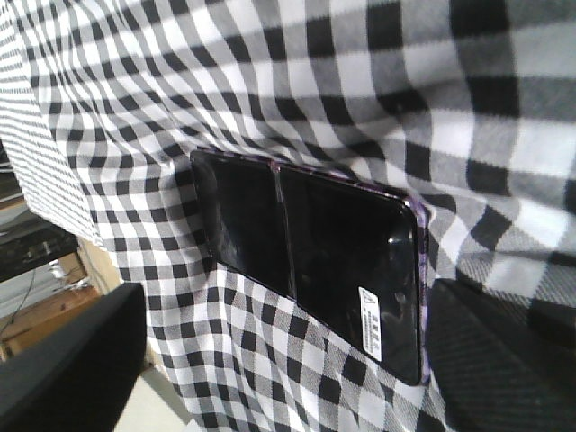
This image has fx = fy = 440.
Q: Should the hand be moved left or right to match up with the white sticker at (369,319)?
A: right
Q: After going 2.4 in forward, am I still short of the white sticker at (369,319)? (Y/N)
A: N
